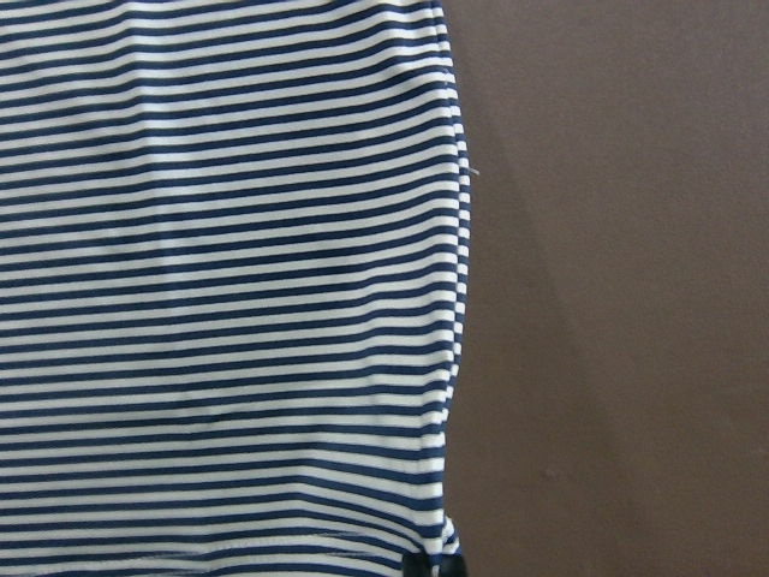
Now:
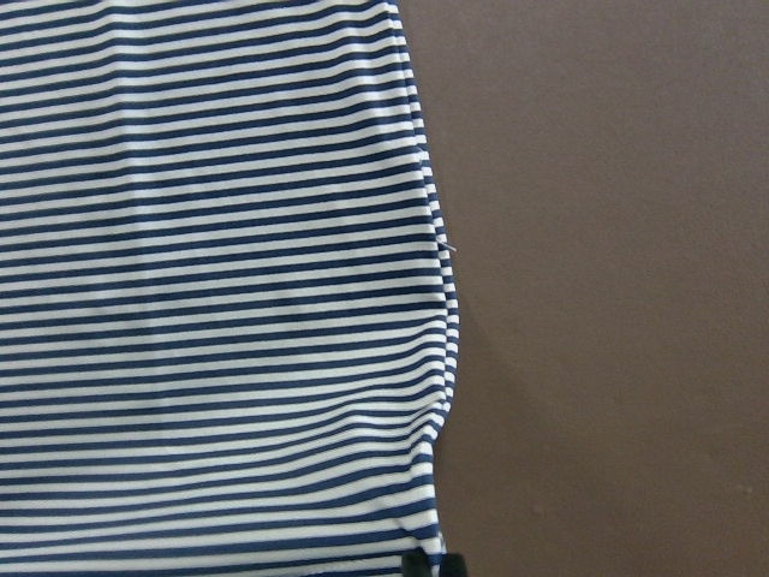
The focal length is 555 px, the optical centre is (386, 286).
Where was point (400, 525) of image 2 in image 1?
[424, 468]
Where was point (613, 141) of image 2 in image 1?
[650, 68]
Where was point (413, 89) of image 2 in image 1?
[437, 13]
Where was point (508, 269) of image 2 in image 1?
[537, 205]
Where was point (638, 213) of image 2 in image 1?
[676, 145]
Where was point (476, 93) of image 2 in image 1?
[504, 17]
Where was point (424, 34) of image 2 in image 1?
out of view
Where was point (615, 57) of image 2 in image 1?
out of view
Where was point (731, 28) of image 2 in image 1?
out of view
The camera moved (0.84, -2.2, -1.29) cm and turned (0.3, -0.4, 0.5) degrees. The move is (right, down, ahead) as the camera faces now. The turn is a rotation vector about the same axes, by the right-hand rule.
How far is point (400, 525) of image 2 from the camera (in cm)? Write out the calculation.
Match in image 1: (424, 468)
Lens distortion: small
With the camera's turn undone = (424, 468) rotated by (-0.3, 0.4, -0.5) degrees = (430, 471)
Parallax in y = 471 - 525 = -54 px
Pixels from centre = 471 - 286 = 185 px
Depth = (focal length × move down - pixels from centre × move ahead) / parallax = (555 × (-2.2) - 185 × (-1.29)) / (-54) = (-1221 - (-238.65)) / (-54) = -982.35 / (-54) = 18.2 cm
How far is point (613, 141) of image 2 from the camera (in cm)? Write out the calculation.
Match in image 1: (650, 68)
Lens distortion: small
With the camera's turn undone = (650, 68) rotated by (-0.3, 0.4, -0.5) degrees = (652, 68)
Parallax in y = 68 - 141 = -73 px
Pixels from centre = 68 - 286 = -218 px
Depth = (focal length × move down - pixels from centre × move ahead) / parallax = (555 × (-2.2) - (-218) × (-1.29)) / (-73) = (-1221 - 281.22) / (-73) = -1502.22 / (-73) = 20.6 cm
